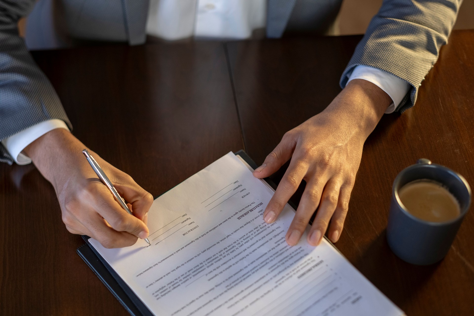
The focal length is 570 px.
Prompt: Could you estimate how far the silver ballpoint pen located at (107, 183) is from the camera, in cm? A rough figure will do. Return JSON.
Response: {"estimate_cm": 66}

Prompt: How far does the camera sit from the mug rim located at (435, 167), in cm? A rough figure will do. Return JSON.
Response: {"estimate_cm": 59}

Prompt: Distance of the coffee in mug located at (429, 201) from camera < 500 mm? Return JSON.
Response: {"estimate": false}

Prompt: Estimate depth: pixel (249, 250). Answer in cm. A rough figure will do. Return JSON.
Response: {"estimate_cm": 64}

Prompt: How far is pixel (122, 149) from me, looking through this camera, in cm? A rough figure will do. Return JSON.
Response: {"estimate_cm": 77}

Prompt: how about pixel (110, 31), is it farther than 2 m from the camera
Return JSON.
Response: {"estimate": false}

